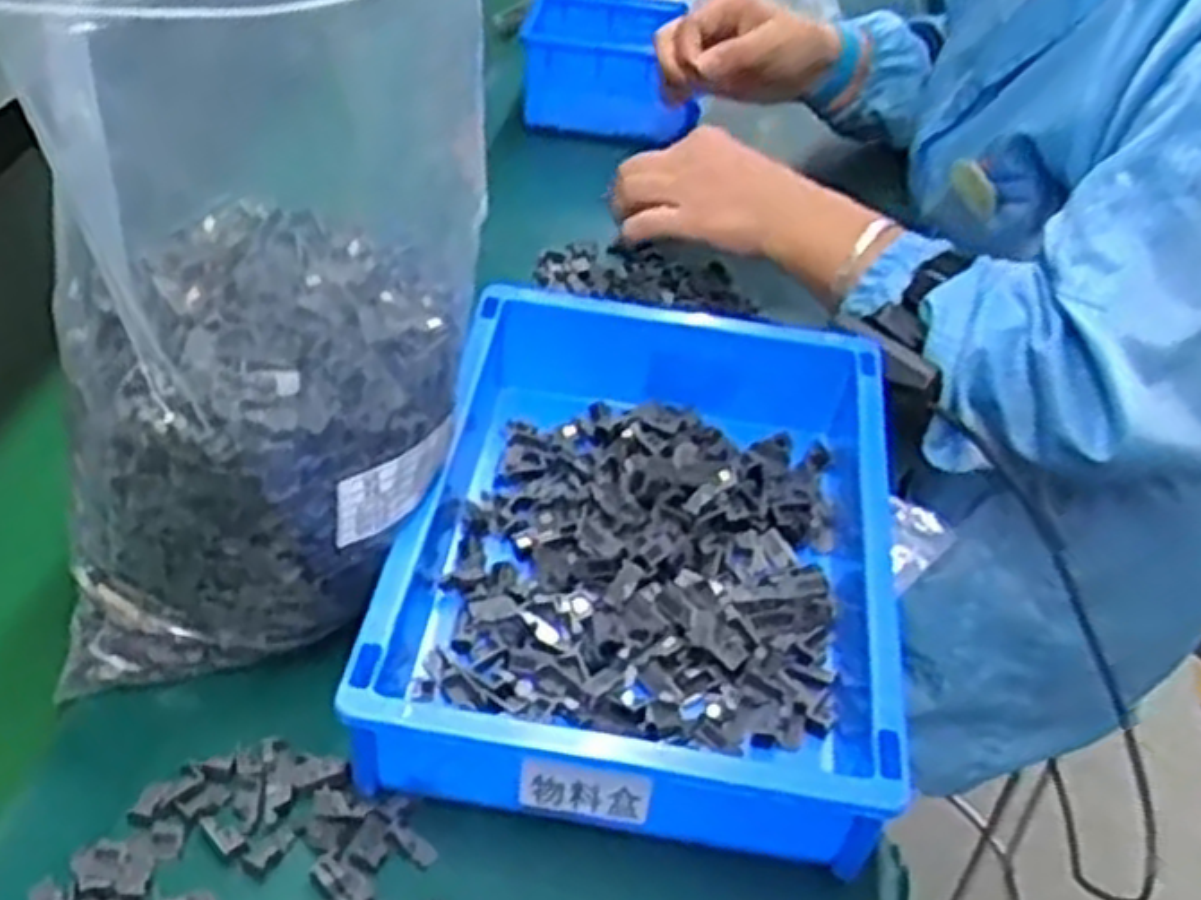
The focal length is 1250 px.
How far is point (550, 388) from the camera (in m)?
0.54
